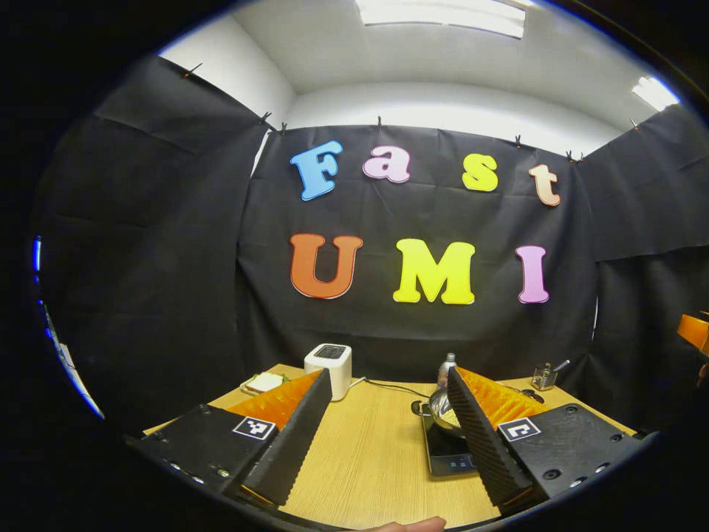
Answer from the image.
**Question:** What distance is the point at (484, 228) from the camera at?
A) 100.8 centimeters
B) 52.9 centimeters
C) 191.9 centimeters
**Answer:** A) 100.8 centimeters

**Question:** Which is the closer of the two, the point at (365, 267) or the point at (354, 382)?
A) the point at (354, 382)
B) the point at (365, 267)
**Answer:** A) the point at (354, 382)

**Question:** How far is the point at (220, 273) from the point at (354, 382)?
A) 45.1 centimeters
B) 73.4 centimeters
**Answer:** B) 73.4 centimeters

**Question:** Measure the point at (389, 363) to the point at (447, 216), straight line.
A) 148.0 centimeters
B) 80.8 centimeters
C) 24.1 centimeters
D) 44.1 centimeters
**Answer:** B) 80.8 centimeters

**Question:** Tell me the distance from the camera to the point at (220, 273).
A) 90.7 centimeters
B) 47.7 centimeters
**Answer:** A) 90.7 centimeters

**Question:** Camera distance of the point at (531, 377)?
A) 229.8 centimeters
B) 70.9 centimeters
C) 127.6 centimeters
**Answer:** B) 70.9 centimeters

**Question:** So how far away from us is the point at (447, 216) in this picture?
A) 103.1 centimeters
B) 67.1 centimeters
**Answer:** A) 103.1 centimeters

**Question:** Give the depth of the point at (389, 363) relative to the camera.
A) 92.0 centimeters
B) 194.5 centimeters
**Answer:** A) 92.0 centimeters

